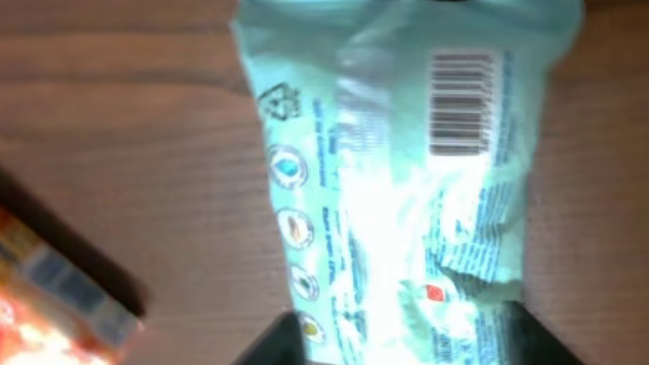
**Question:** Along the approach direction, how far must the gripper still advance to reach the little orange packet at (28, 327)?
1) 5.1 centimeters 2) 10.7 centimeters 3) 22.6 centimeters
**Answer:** 1) 5.1 centimeters

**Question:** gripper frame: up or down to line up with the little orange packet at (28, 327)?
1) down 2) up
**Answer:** 1) down

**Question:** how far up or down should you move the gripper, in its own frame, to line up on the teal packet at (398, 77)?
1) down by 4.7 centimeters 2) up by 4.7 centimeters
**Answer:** 2) up by 4.7 centimeters

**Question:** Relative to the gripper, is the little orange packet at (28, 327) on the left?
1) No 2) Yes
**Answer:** 2) Yes

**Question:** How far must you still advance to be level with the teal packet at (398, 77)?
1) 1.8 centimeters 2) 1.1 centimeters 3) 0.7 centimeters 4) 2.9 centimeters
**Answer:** 4) 2.9 centimeters

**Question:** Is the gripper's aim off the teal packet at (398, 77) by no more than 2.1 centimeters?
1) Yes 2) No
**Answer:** 2) No

